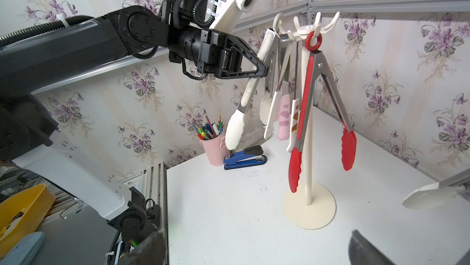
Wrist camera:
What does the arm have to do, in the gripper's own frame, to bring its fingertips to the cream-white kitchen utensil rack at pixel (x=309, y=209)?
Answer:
right: 146 millimetres; down: 290 millimetres; forward: 303 millimetres
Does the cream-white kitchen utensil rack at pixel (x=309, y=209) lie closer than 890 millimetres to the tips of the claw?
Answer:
yep
